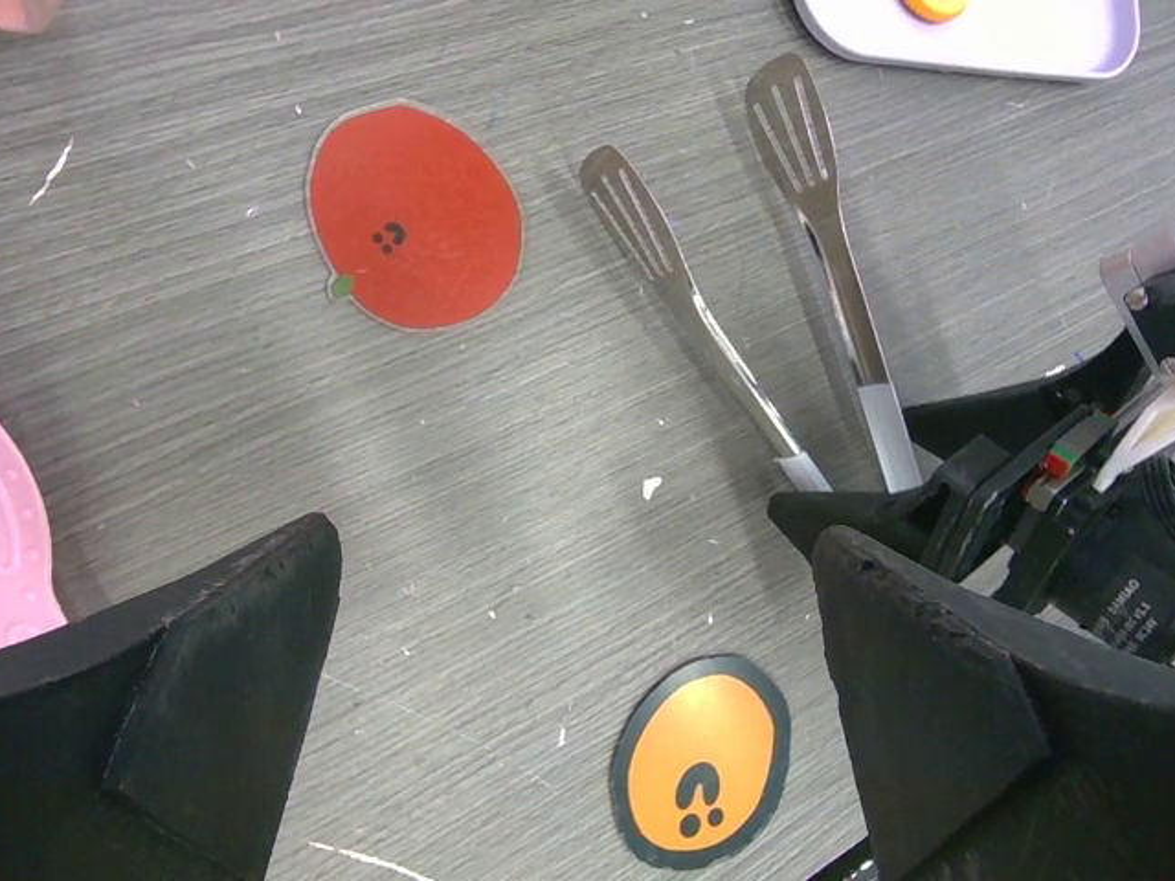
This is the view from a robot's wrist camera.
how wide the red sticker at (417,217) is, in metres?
Around 0.078 metres, I'd say.
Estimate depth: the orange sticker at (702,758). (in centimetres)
Approximately 33.4 centimetres.
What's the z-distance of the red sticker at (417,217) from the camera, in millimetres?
Roughly 302 millimetres.
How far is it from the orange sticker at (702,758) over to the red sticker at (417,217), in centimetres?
My estimate is 24.9 centimetres.
